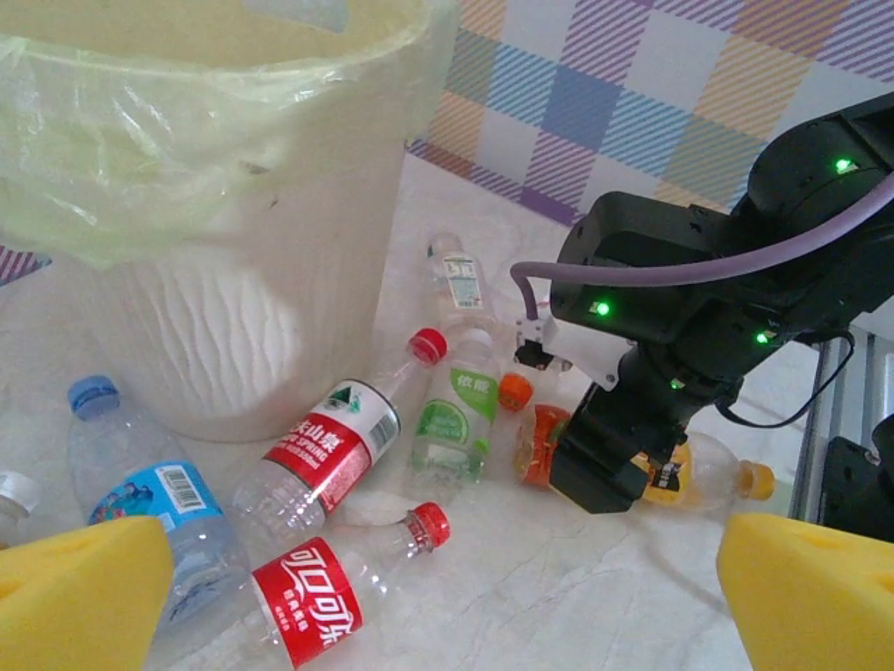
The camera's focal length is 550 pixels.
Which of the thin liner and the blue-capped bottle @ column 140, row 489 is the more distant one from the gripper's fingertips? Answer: blue-capped bottle
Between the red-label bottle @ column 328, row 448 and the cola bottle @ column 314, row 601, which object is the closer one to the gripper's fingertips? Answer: cola bottle
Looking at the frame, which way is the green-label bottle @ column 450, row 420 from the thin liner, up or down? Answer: down
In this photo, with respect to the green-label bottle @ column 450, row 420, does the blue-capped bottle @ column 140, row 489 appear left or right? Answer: left
